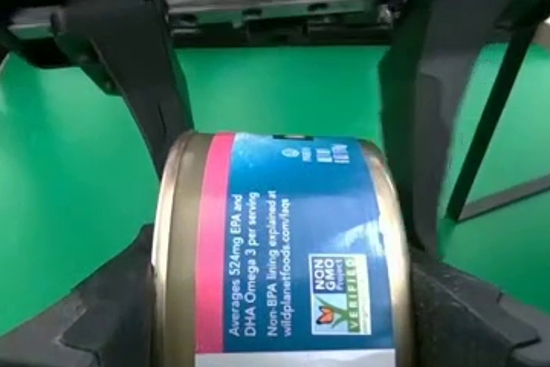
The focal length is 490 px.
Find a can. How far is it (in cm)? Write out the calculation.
Position in the image: (283, 332)
Edge pixels: (156, 285), (408, 285)
Apparent span = 408 − 156 = 252 px
Actual span ≈ 4.2 cm
Depth = focal length × actual span ÷ apparent span = 490 × 4.2 ÷ 252 = 8.2 cm
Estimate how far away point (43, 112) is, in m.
0.44
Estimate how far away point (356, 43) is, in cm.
49.7
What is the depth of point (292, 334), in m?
0.08
